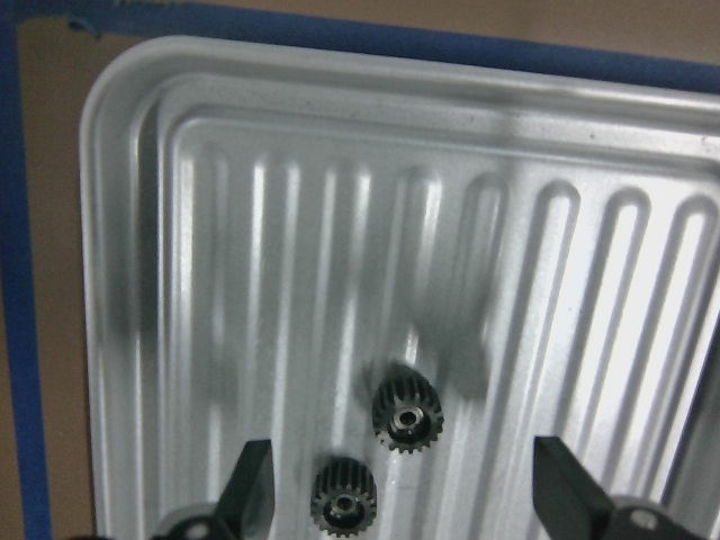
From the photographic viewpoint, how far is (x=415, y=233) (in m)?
0.153

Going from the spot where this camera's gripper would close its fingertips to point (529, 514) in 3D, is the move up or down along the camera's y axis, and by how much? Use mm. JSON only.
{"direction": "down", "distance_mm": 26}

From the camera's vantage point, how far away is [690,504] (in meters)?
0.175

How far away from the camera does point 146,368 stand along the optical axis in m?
0.165

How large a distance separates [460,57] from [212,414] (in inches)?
5.18

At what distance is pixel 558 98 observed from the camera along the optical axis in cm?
13.6

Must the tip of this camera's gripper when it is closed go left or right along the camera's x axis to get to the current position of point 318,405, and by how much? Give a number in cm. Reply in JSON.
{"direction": "left", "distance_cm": 2.6}

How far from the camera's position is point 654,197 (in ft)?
0.488

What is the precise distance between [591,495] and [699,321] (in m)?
0.076

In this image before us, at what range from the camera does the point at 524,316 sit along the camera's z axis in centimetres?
15.9

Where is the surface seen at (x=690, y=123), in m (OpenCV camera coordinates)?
(0.089, -0.040, 0.141)

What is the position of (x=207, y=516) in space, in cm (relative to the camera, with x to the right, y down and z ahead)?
(-3.3, 5.2, 11.0)

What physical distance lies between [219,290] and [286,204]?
0.034m

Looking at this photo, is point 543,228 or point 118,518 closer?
point 543,228

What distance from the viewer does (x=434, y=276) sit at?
0.156 m

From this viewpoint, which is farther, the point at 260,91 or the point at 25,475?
the point at 25,475

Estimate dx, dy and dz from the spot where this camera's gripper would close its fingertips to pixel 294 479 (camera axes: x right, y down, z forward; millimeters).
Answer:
(-35, 13, 17)

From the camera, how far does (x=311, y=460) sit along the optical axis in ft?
0.573

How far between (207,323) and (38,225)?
0.187ft

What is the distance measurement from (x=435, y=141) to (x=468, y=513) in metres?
0.125

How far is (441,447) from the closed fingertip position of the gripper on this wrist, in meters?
0.019

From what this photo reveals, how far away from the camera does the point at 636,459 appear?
0.172m

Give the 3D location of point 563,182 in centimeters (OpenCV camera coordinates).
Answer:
(5.7, -2.5, 14.8)

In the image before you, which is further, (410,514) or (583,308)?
(410,514)

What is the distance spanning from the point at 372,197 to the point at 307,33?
4.7 cm
